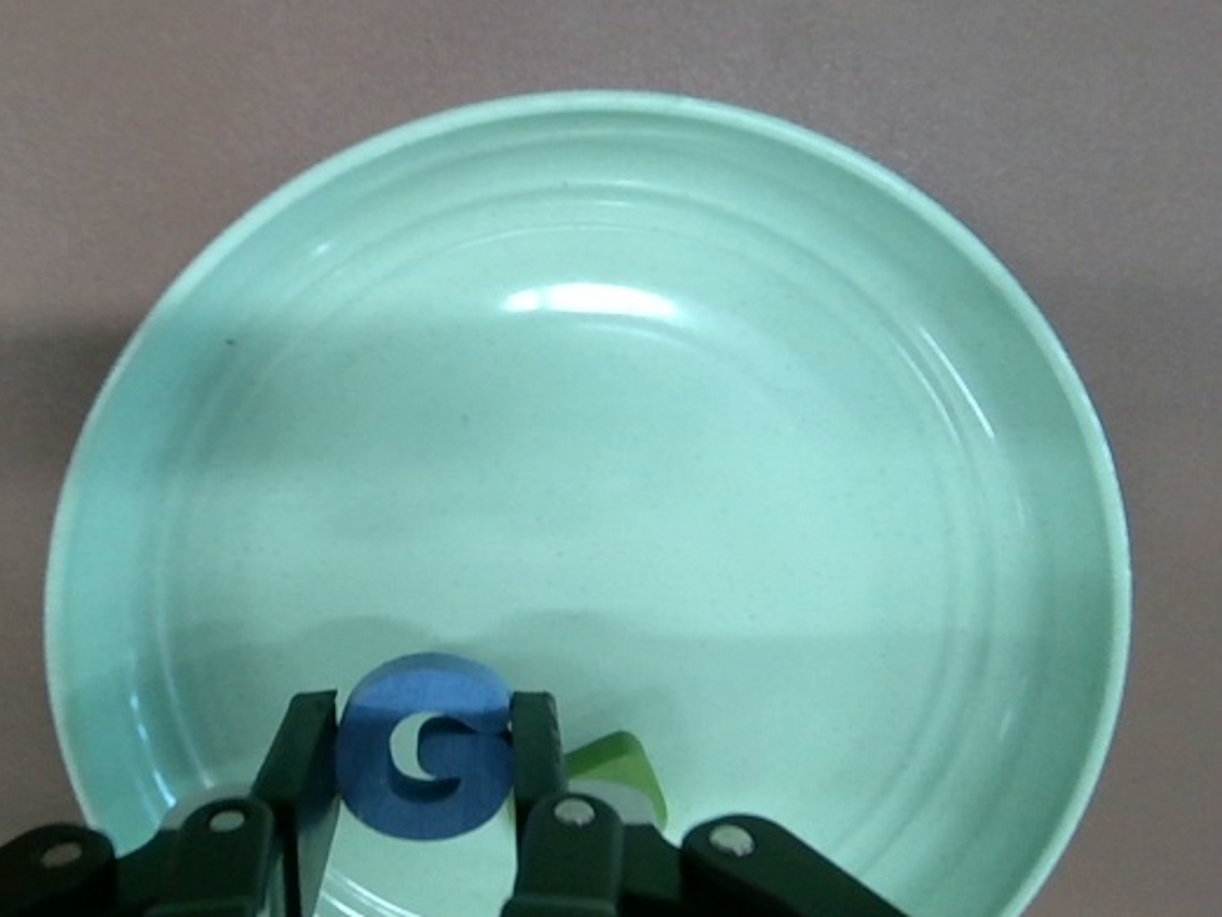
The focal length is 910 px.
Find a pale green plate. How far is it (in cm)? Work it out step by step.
Position in the image: (613, 397)
Endpoints: (85, 434), (1125, 561)
Apparent span = √((1125 - 85)² + (561 - 434)²) = 1048 px
True span ≈ 18.6 cm
Depth = focal length × true span / apparent span = 910 × 18.6 / 1048 = 16.2 cm
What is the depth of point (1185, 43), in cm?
17.4
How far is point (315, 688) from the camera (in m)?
0.186
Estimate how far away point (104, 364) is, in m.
0.181
